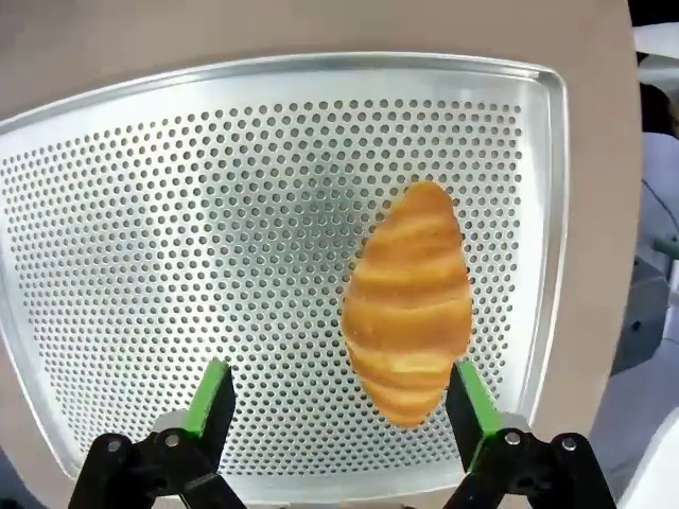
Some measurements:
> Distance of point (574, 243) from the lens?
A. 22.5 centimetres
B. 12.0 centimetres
A. 22.5 centimetres
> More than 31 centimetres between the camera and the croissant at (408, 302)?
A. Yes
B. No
B. No
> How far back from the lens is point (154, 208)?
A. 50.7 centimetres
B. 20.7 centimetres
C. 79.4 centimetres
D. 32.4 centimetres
B. 20.7 centimetres
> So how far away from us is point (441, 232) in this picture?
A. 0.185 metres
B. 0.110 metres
A. 0.185 metres
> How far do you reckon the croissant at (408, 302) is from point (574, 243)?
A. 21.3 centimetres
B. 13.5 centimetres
B. 13.5 centimetres
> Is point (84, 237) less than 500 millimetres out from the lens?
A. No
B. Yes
B. Yes
